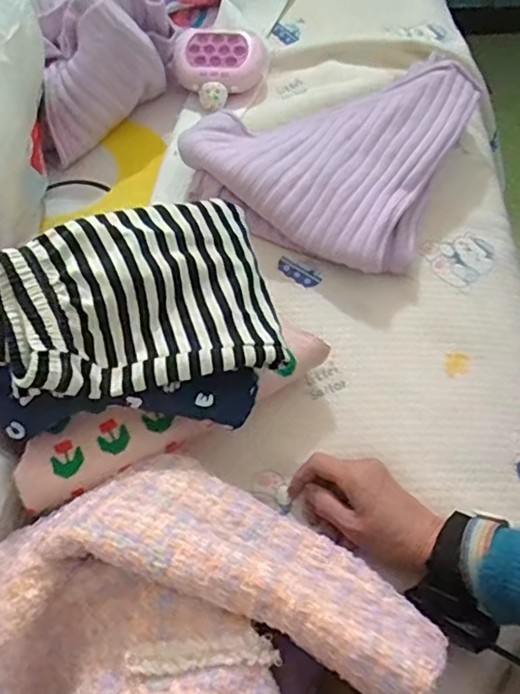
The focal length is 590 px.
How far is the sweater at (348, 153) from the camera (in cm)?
70.7
